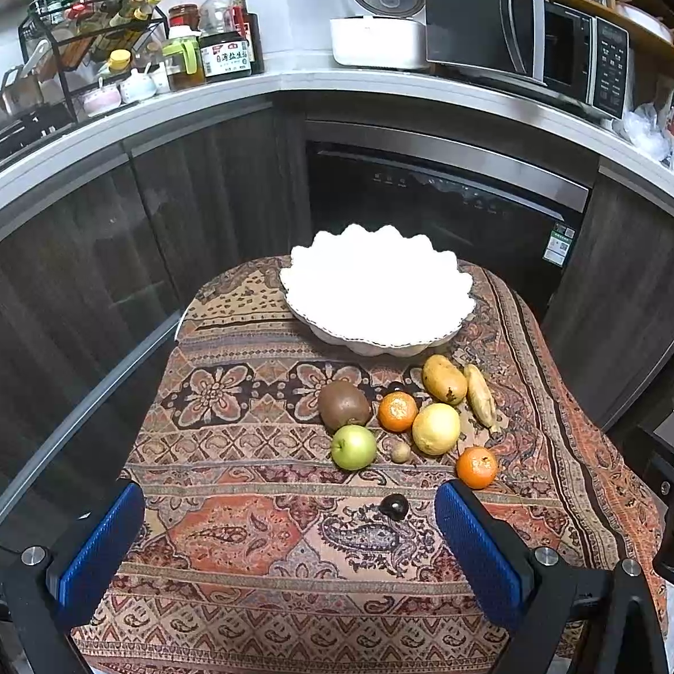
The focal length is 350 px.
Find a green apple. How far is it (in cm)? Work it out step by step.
Pixel: (353, 447)
Endpoints: (330, 448), (377, 448)
Size in the image = 377 - 330 = 47 px
True size ~ 4.9 cm
Distance = focal length * true size / size in the image = 350 * 4.9 / 47 = 36.5 cm
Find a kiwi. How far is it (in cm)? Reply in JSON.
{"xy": [343, 404], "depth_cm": 37.8}
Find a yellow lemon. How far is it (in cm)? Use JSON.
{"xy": [436, 428], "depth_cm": 34.4}
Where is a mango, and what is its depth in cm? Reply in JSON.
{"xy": [443, 379], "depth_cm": 40.0}
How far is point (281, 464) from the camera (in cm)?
38.3
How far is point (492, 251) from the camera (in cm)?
59.1
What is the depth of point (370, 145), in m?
0.574
